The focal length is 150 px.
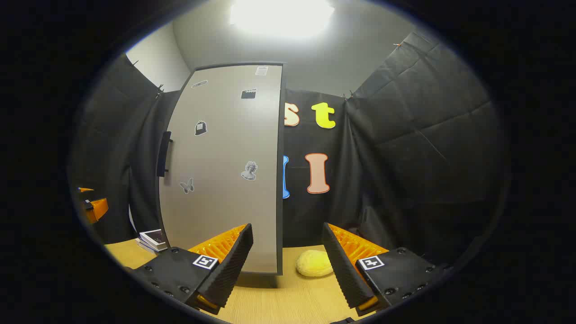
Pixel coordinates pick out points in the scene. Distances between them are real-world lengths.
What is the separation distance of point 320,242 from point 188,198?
978 mm

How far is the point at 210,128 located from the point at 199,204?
24.2 centimetres

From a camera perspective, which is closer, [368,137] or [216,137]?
[216,137]

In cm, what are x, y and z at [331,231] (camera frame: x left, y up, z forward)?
(-4.1, -7.2, 11.9)

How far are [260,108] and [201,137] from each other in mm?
194

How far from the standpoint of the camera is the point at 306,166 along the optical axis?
1040 millimetres

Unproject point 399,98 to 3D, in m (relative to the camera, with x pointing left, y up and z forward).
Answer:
(-0.493, 0.339, 0.423)

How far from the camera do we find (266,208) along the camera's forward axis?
34.4cm

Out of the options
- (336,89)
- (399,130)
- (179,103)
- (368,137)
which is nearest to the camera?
(179,103)

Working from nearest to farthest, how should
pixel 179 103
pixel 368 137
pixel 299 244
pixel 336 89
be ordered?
pixel 179 103, pixel 368 137, pixel 299 244, pixel 336 89

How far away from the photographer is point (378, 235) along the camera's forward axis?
569 mm

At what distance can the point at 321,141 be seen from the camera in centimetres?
109.1

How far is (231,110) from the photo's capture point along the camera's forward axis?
0.365 m

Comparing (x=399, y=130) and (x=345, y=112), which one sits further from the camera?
(x=345, y=112)

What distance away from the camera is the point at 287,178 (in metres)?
0.998

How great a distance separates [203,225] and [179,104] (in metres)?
0.435

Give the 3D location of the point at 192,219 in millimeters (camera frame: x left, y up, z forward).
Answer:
(264, -168, 299)

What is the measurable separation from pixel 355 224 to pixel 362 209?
143 millimetres

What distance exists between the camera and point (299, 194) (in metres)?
0.991

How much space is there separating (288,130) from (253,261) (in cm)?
98.7

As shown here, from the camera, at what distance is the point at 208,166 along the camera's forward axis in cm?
33.3

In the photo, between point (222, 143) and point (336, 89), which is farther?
point (336, 89)

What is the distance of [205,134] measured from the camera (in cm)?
34.1
